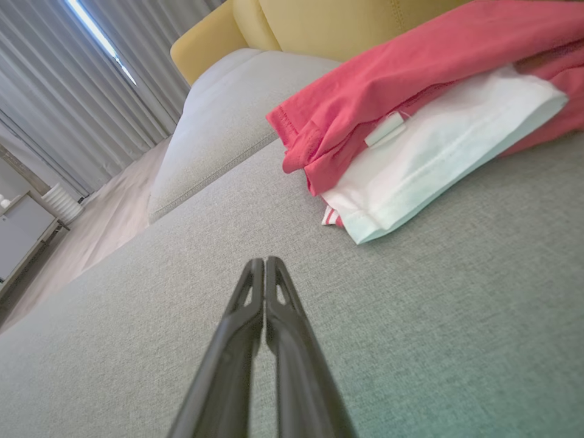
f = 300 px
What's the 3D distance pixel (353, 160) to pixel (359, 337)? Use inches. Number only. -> 4.8
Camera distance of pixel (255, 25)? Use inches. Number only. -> 63.8
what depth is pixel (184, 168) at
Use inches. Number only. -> 25.1
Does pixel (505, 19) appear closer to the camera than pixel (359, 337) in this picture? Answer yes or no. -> no
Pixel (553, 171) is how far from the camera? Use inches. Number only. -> 6.6
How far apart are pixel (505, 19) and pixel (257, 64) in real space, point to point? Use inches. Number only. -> 41.0
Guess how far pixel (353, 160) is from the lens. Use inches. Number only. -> 8.6
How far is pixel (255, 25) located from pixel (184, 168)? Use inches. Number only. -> 52.5
